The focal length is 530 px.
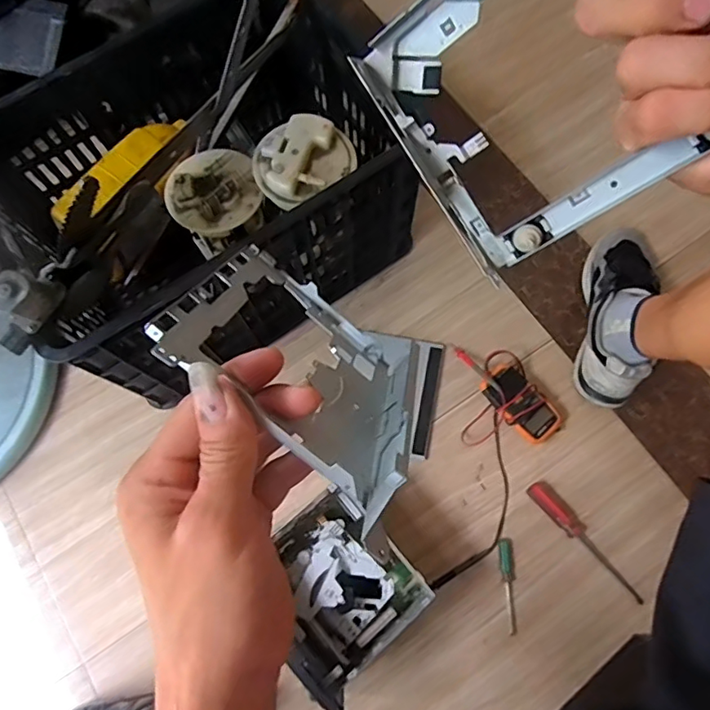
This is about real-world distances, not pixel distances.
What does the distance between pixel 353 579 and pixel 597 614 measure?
1.061 feet

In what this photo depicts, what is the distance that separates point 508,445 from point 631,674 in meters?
0.338

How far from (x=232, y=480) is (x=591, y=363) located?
2.095 ft

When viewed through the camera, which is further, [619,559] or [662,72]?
[619,559]

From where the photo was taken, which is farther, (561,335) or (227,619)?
(561,335)

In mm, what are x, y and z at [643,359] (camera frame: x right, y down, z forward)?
(364, 6, 665)

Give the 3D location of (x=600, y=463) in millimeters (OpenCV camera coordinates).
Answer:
(348, 155, 749)

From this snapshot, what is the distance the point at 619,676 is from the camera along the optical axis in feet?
1.519

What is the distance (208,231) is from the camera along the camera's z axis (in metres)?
0.626

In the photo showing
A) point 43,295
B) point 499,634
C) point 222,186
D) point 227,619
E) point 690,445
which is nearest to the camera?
point 227,619

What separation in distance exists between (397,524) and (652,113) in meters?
0.603

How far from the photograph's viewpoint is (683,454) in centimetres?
73.5

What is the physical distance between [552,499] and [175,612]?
0.617 meters

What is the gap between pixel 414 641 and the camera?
0.680 metres

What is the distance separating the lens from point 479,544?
2.361 ft

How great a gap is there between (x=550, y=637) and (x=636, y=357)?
37.6cm

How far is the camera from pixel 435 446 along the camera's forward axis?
0.754 metres

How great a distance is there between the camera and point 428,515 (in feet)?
2.387

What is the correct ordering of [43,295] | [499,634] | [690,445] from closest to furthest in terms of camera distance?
[43,295] → [499,634] → [690,445]

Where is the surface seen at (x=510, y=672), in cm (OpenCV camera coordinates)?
(19.5, 39.8, 66.2)

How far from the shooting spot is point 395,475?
0.764 feet

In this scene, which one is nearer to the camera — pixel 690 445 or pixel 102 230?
pixel 102 230

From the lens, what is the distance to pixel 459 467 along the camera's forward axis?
2.459ft
